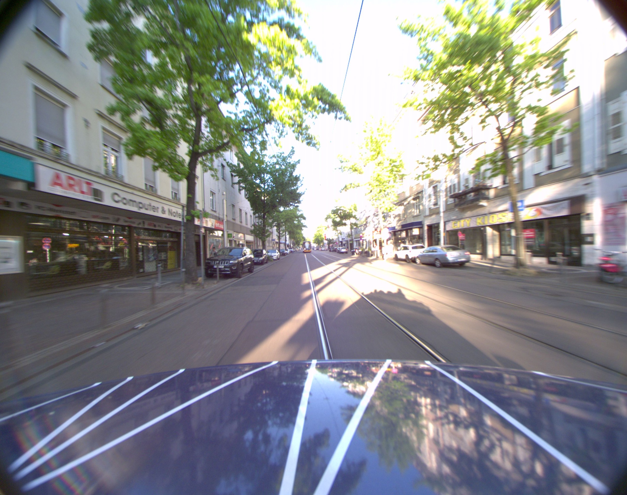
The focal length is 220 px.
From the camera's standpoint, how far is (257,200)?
26.6 m

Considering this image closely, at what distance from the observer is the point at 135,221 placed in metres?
11.8

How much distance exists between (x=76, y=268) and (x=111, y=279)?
137 cm

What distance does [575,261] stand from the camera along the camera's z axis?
12.6 m

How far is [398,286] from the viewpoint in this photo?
8786 millimetres

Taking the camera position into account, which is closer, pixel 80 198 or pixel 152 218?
pixel 80 198

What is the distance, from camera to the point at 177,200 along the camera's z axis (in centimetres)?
1616

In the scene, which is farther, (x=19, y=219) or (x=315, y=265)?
(x=315, y=265)

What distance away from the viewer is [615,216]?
32.3 feet

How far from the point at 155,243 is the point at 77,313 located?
8929 mm

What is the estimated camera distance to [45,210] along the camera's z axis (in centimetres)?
772

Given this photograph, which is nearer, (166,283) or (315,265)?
(166,283)

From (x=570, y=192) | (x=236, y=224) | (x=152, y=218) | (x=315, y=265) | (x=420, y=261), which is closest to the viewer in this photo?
(x=152, y=218)

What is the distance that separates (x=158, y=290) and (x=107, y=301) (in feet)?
5.31

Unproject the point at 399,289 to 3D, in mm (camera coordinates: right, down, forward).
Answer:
(3178, 1462, 8231)

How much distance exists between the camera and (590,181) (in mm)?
10492

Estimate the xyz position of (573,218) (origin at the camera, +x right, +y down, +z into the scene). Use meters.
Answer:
(13.13, -1.62, 11.17)

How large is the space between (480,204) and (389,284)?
12646 millimetres

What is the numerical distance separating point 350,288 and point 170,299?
21.4 feet

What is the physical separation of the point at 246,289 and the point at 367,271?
7.72 meters

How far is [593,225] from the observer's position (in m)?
10.4

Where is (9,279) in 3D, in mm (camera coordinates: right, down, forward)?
(-9375, 907, 6761)

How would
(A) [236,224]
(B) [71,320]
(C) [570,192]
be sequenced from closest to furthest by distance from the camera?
(B) [71,320], (C) [570,192], (A) [236,224]
